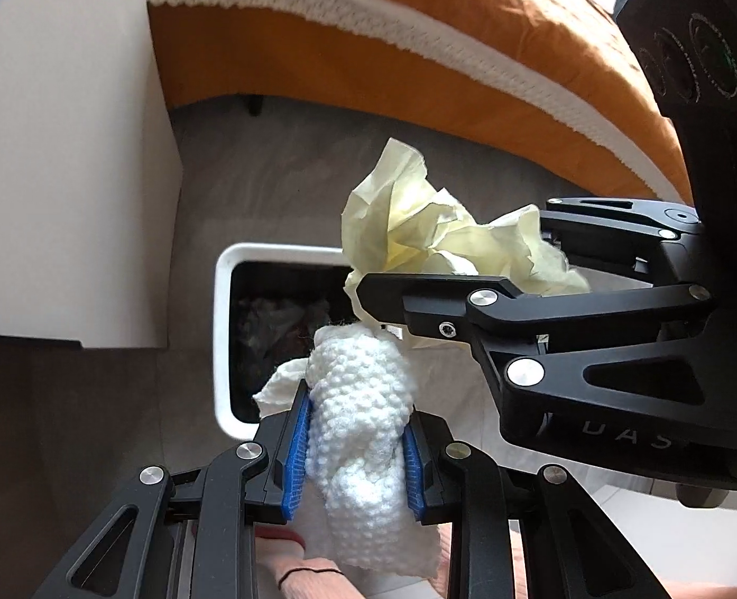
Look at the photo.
[request] distance camera the spot at pixel (x=128, y=235)
[reply] Roughly 27.9 cm.
[request] How far is it from the spot at pixel (x=567, y=140) over to the spot at pixel (x=312, y=64)?
[reply] Roughly 58.6 cm.
[request] Need depth of the spot at pixel (x=593, y=249) from the camera.
[reply] Roughly 10.0 cm.
[request] What is the distance between the spot at pixel (x=152, y=153) and the spot at pixel (x=135, y=426), measured point to point?
[reply] Roughly 49.2 cm.
[request] Which one is closer to the lens, the spot at pixel (x=129, y=519) or the spot at pixel (x=312, y=64), in this image?
[reply] The spot at pixel (x=129, y=519).
[request] What is the distance between the camera and the spot at pixel (x=567, y=140)?
[reply] Roughly 59.9 cm.
